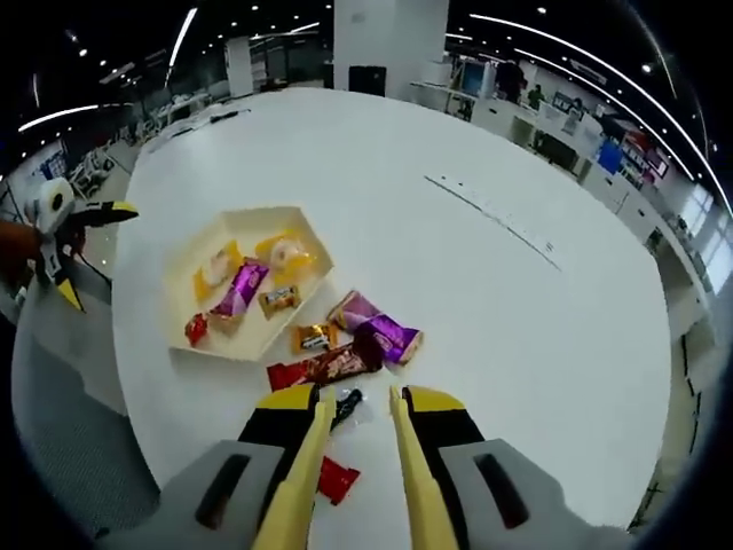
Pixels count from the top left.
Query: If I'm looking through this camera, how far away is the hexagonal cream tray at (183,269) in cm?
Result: 24.9
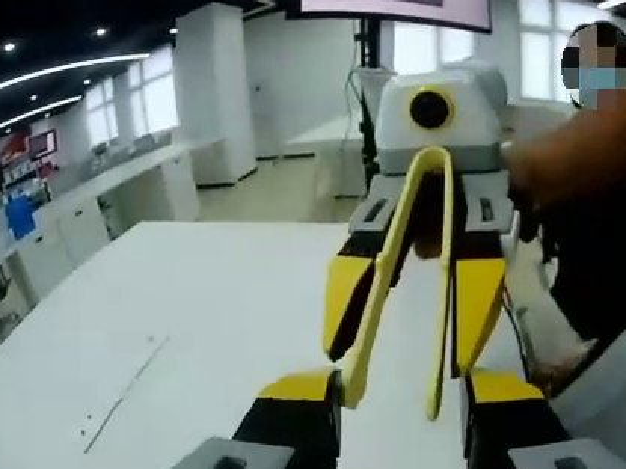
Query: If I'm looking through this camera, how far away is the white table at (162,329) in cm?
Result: 54.6
